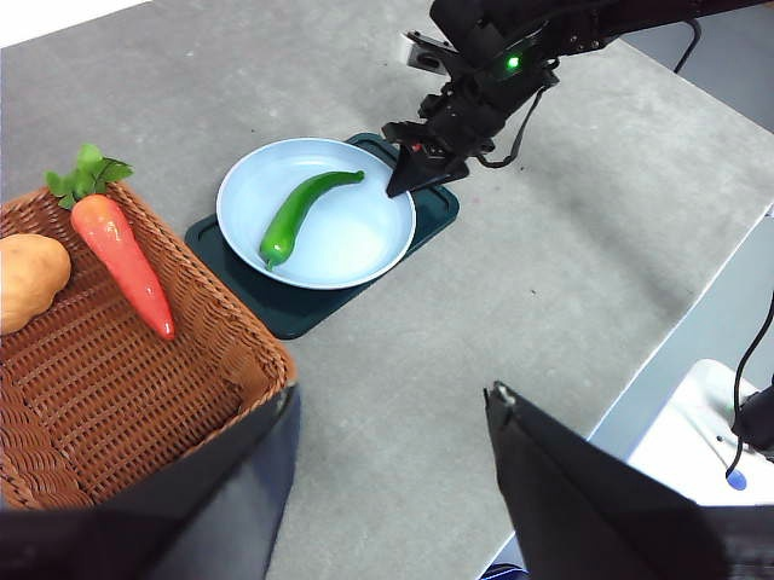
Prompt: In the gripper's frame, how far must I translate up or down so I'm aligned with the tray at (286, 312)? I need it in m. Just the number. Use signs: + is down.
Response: 0.127

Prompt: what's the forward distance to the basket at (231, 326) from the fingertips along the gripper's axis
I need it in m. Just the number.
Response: 0.290

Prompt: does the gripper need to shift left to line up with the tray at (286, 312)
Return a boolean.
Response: true

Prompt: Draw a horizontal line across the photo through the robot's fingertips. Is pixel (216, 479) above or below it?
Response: below

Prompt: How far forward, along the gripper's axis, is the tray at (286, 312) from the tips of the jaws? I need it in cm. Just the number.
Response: 35.9

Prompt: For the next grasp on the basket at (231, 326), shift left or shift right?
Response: left

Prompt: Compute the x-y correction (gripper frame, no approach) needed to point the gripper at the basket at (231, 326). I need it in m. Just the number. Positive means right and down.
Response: (-0.133, 0.111)

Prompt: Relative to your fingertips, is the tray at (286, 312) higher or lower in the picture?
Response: higher

